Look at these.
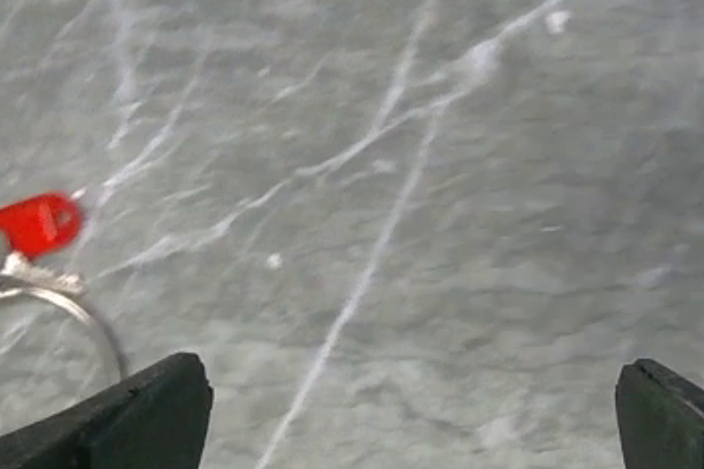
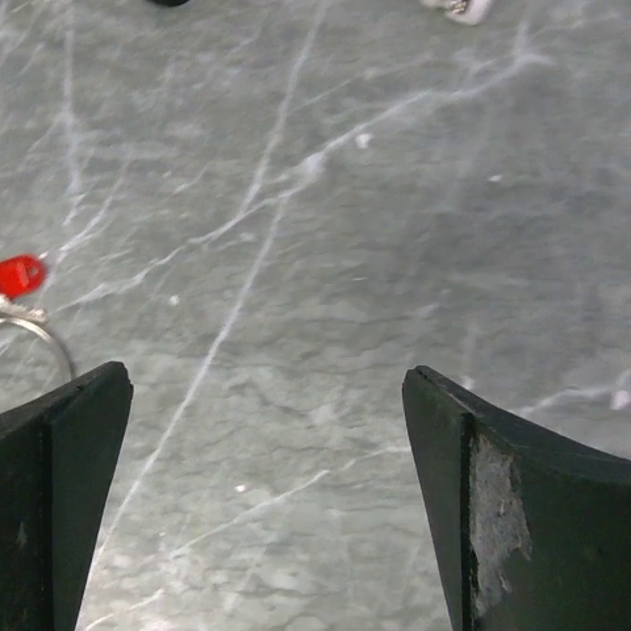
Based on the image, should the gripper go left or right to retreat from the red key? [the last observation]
right

